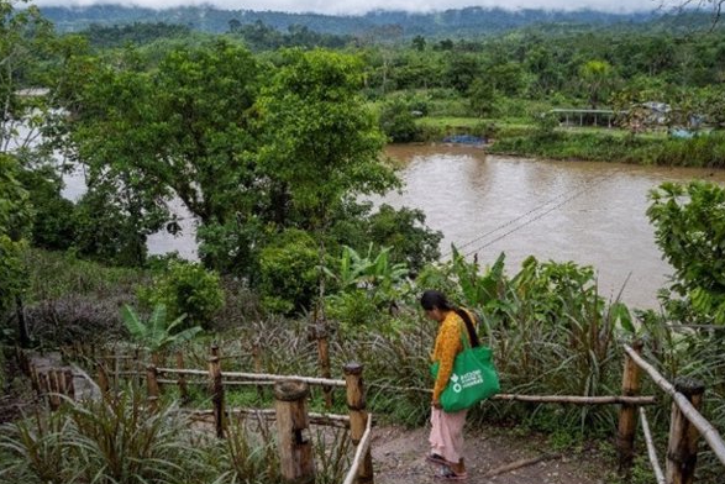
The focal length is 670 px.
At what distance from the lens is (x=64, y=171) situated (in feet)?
64.2

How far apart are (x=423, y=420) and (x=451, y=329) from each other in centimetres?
150

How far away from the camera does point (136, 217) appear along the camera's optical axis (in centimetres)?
1758

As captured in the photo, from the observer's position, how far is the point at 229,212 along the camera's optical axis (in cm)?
1641

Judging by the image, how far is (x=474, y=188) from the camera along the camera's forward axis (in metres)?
31.0

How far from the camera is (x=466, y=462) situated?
4.61 metres

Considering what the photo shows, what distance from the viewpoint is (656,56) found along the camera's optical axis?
151ft

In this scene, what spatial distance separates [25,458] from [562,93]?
4961cm

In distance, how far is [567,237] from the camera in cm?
2308

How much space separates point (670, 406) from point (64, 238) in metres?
18.2

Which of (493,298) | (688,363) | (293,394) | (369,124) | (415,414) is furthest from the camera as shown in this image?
(369,124)

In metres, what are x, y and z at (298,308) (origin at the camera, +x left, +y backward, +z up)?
(1.35, -14.11, -1.39)

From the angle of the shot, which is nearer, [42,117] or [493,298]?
[493,298]

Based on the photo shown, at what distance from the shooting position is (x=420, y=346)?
5410mm

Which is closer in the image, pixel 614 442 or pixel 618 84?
pixel 614 442

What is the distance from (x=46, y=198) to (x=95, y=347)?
12356 millimetres

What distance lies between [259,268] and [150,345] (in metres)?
5.44

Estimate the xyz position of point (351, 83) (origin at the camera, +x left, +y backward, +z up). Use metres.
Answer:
(0.24, -14.10, 3.31)

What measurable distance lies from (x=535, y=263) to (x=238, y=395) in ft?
11.0

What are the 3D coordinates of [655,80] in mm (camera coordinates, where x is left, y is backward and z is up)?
(-17515, -40828, 9647)

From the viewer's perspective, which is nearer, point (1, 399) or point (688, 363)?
point (688, 363)

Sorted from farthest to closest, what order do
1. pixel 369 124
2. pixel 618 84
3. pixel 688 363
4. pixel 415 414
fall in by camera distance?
pixel 618 84
pixel 369 124
pixel 415 414
pixel 688 363

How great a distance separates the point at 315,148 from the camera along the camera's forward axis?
554 inches
